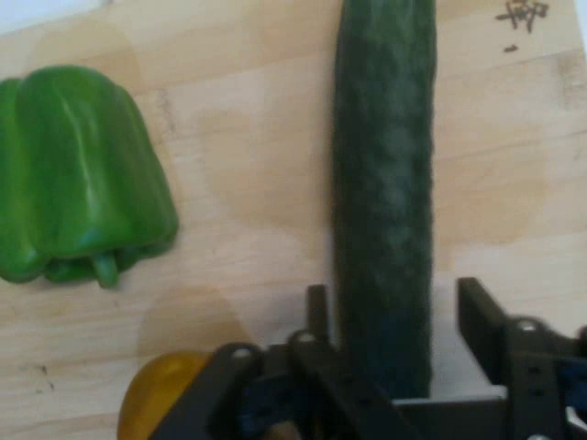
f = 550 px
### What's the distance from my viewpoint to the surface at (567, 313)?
Approximately 0.215 m

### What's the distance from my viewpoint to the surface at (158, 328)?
Approximately 0.244 m

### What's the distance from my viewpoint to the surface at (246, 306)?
Approximately 0.237 m

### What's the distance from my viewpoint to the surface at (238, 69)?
Approximately 0.237 m

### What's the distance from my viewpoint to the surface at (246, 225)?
Approximately 0.236 m

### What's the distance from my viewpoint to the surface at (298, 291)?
Approximately 0.232 m

